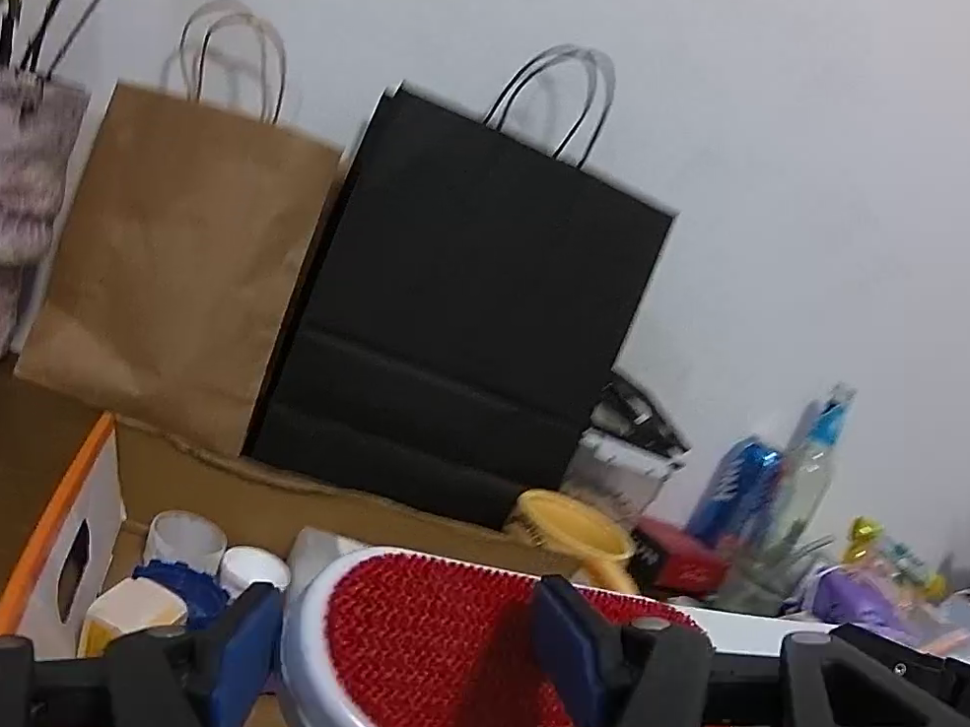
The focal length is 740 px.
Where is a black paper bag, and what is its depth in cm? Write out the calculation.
Location: (472, 294)
Opposite edges: (333, 218), (624, 335)
Size in the image = √((624 − 333)² + (335 − 218)²) = 314 px
True size ≈ 25.4 cm
Distance from the camera = focal length × true size / size in the image = 740 × 25.4 / 314 = 59.9 cm
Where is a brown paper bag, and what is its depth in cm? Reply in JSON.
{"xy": [198, 210], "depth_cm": 55.8}
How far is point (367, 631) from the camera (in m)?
0.130
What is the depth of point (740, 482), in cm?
75.7
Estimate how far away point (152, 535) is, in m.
0.391
